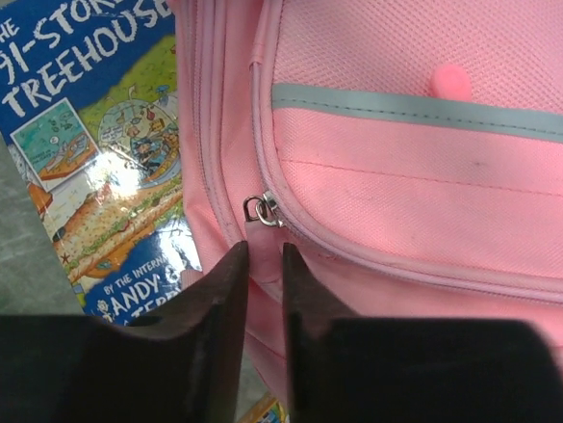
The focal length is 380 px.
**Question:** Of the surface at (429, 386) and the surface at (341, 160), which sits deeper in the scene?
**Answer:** surface at (341, 160)

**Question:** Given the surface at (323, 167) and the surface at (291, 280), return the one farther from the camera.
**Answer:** surface at (323, 167)

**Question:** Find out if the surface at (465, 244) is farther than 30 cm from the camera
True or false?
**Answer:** false

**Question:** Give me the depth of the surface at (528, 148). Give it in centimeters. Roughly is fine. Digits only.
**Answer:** 13

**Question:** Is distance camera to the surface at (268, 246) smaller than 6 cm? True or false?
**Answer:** false

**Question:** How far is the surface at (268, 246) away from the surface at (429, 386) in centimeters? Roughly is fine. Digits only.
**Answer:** 11

